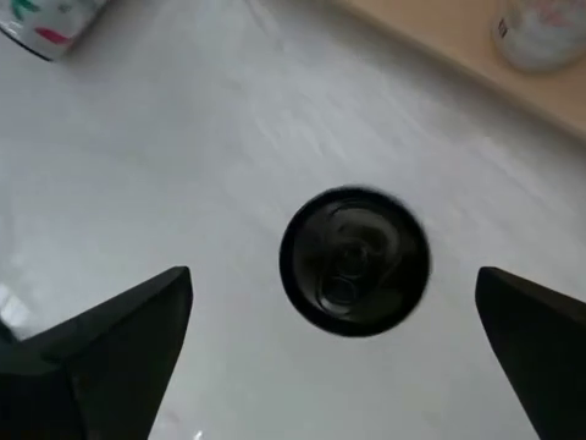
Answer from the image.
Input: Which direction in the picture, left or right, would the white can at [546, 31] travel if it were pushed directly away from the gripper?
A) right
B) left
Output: A) right
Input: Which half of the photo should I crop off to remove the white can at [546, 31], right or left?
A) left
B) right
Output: B) right
